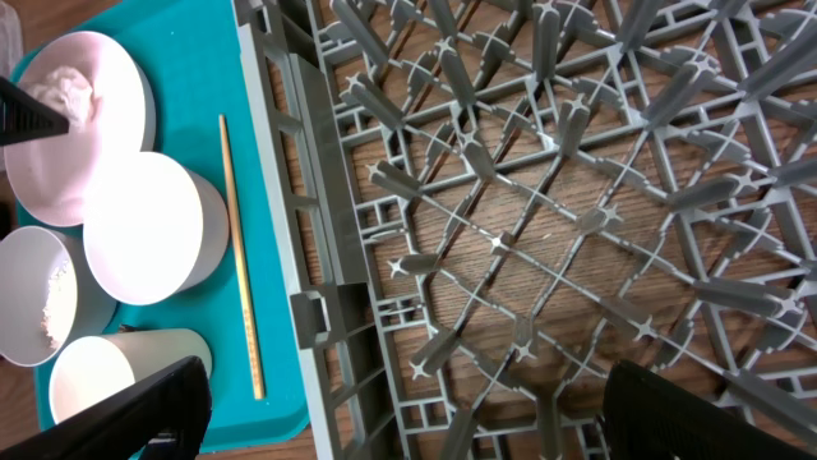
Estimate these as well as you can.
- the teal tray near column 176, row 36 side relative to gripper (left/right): Left.
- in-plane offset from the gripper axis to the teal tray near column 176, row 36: 216 mm left and 75 mm up.
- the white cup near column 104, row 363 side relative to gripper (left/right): Left.
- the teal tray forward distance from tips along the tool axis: 351 mm.
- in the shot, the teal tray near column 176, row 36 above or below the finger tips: Above.
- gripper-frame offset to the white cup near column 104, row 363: 205 mm left, 128 mm down and 142 mm forward.
